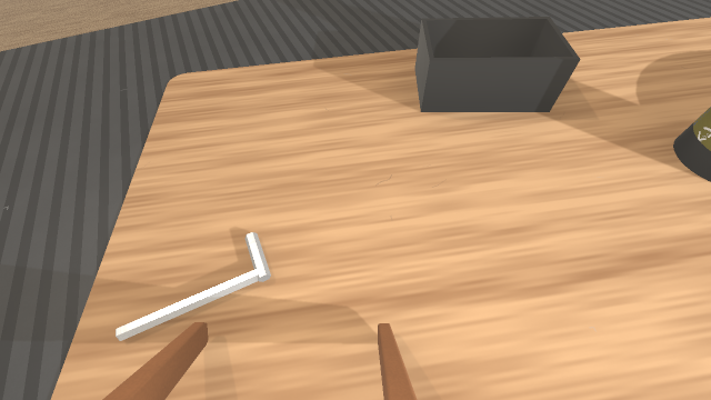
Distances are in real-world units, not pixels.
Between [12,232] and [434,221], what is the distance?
24.1cm

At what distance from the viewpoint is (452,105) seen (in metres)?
0.220

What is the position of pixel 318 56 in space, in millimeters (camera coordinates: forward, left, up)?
(278, 34, 130)

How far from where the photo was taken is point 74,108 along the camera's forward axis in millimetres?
243

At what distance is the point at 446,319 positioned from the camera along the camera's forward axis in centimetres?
14.0

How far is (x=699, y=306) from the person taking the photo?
0.140 metres

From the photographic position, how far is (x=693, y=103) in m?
0.222

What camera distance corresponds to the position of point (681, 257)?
0.154m

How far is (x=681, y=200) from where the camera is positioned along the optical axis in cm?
17.4

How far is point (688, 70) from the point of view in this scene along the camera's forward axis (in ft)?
0.808

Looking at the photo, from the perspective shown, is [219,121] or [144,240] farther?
[219,121]

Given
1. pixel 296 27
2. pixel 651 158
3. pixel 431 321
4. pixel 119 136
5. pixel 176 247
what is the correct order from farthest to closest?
pixel 296 27 → pixel 119 136 → pixel 651 158 → pixel 176 247 → pixel 431 321

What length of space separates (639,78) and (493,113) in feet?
0.425

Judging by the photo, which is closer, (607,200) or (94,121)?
(607,200)

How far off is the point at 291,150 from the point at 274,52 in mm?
132

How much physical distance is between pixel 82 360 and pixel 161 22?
1.093 ft

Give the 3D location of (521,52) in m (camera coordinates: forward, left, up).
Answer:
(0.242, -0.131, 0.116)
